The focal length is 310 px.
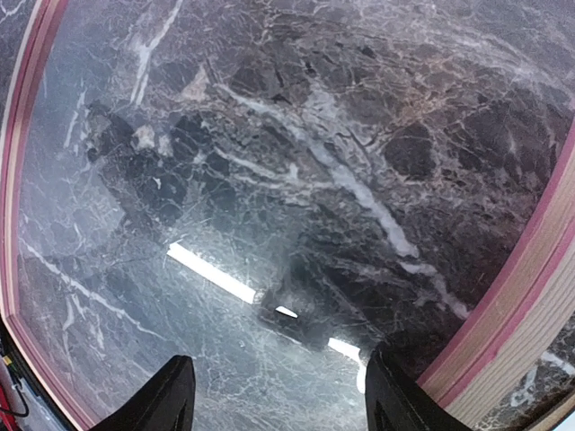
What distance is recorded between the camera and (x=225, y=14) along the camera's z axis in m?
0.10

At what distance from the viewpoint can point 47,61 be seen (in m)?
0.17

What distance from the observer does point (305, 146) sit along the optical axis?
100 mm

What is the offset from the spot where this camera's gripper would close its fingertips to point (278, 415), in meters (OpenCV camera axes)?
(-0.001, 0.038, 0.025)

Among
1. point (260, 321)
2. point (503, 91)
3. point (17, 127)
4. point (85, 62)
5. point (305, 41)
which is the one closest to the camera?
point (503, 91)

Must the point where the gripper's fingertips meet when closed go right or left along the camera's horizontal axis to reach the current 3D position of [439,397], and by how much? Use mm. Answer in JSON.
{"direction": "right", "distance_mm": 52}

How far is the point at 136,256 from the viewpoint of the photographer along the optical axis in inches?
5.48

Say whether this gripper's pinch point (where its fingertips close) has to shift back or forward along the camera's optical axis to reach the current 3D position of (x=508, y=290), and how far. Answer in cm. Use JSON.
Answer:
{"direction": "back", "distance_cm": 1.9}

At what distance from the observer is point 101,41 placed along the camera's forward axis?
0.14 metres

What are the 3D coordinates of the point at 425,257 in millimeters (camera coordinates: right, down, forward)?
(46, 13, 89)

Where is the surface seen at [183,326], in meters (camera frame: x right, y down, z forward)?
(-0.045, 0.051, 0.133)

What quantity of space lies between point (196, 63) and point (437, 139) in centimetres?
9.6

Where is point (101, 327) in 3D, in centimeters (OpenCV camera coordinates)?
(-11.3, 7.0, 16.4)

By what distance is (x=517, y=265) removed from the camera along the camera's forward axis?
0.246ft

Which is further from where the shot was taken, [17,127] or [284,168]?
[17,127]

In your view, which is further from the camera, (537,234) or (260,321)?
(260,321)

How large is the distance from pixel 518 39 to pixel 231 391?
0.18 meters

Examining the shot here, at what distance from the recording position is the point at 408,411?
0.06 m

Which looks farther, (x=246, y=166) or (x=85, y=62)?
(x=85, y=62)

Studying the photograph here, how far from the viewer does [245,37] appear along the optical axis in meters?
0.10

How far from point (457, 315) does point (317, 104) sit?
0.275 feet

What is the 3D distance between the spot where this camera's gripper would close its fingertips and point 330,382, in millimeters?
27

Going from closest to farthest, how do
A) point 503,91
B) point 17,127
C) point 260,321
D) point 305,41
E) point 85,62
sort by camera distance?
point 503,91, point 305,41, point 260,321, point 85,62, point 17,127

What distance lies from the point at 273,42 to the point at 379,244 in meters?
0.08

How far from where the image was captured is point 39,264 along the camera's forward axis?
0.20m

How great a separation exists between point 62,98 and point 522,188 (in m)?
0.24

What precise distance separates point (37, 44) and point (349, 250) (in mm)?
249
